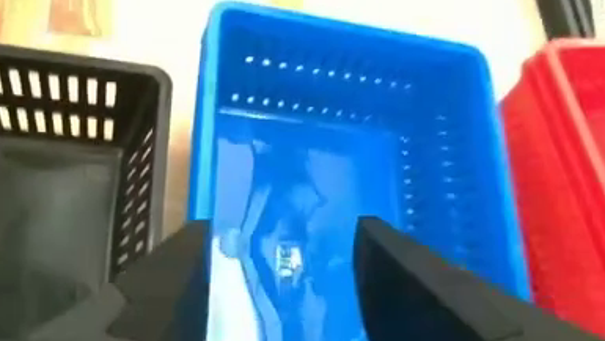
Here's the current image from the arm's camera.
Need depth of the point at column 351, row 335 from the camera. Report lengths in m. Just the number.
0.245
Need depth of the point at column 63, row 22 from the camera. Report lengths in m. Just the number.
0.275
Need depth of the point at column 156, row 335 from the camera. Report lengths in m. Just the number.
0.059
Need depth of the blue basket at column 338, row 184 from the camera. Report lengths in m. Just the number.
0.269
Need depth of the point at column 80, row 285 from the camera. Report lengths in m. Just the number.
0.207
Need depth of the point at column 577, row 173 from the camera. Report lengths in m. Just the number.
0.230
